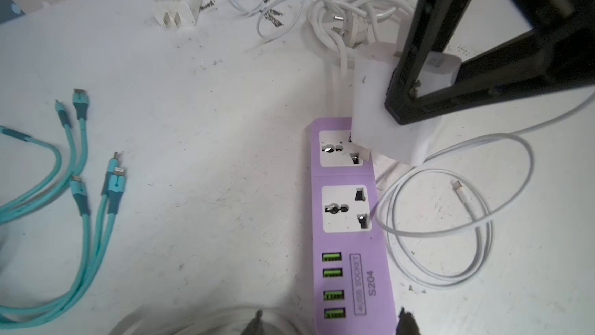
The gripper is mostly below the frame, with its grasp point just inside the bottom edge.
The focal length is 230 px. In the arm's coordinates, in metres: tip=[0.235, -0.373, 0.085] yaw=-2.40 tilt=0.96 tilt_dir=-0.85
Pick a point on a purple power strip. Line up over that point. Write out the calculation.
Purple power strip: pixel (357, 316)
Spot straight below the gripper: (323, 329)
Error right in the picture: about 0.021 m
Error up in the picture: about 0.005 m
Picture right, in the arm's axes = (cos(yaw), sin(yaw)) = (cos(-2.40), sin(-2.40)) = (-0.737, -0.675)
Picture up, in the arm's axes = (-sin(yaw), cos(yaw)) = (0.675, -0.737)
Move = error right * picture right + error up * picture up = 0.021 * (-0.737, -0.675) + 0.005 * (0.675, -0.737) = (-0.012, -0.018) m
New position = tip + move = (0.235, -0.373) + (-0.012, -0.018) = (0.223, -0.391) m
Length of the move = sqrt((-0.012)^2 + (-0.018)^2) = 0.022 m
Lined up already (within 0.02 m)? 0.022 >= 0.02, so no
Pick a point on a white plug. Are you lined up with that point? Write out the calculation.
White plug: pixel (176, 8)
Spot straight below the gripper: (323, 329)
Error right in the picture: about -0.177 m
Error up in the picture: about 0.322 m
Picture right, in the arm's axes = (cos(yaw), sin(yaw)) = (cos(-2.40), sin(-2.40)) = (-0.737, -0.675)
Picture up, in the arm's axes = (-sin(yaw), cos(yaw)) = (0.675, -0.737)
Move = error right * picture right + error up * picture up = -0.177 * (-0.737, -0.675) + 0.322 * (0.675, -0.737) = (0.348, -0.118) m
New position = tip + move = (0.235, -0.373) + (0.348, -0.118) = (0.583, -0.491) m
Length of the move = sqrt(0.348^2 + (-0.118)^2) = 0.367 m
Lined up (within 0.02 m)? 0.367 >= 0.02, so no
